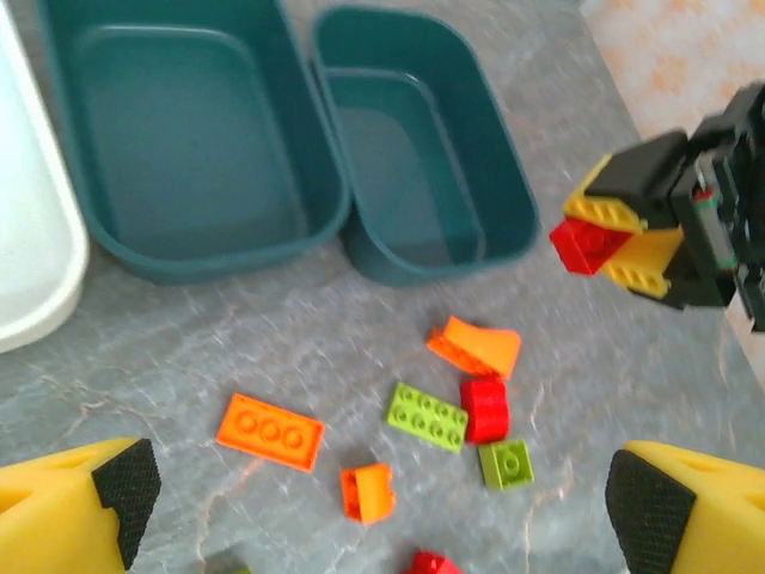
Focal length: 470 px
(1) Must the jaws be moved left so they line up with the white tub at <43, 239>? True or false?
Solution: true
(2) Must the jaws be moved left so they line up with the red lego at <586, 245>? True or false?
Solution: false
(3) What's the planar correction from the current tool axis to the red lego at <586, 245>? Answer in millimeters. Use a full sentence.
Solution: The sideways and vertical offset from the gripper's axis to the red lego at <586, 245> is 121 millimeters right and 27 millimeters down.
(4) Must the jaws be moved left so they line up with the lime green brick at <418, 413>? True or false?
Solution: false
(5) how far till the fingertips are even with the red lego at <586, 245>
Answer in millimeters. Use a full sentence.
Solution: Projected onto the approach axis, the distance from the fingertips to the red lego at <586, 245> comes to 195 millimeters.
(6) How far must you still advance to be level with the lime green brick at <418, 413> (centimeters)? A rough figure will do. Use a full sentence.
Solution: Looking down the gripper's axis, the fingertips are behind the lime green brick at <418, 413> by 21 centimeters.
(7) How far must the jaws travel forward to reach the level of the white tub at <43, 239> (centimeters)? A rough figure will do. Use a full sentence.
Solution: Looking down the gripper's axis, the fingertips are behind the white tub at <43, 239> by 21 centimeters.
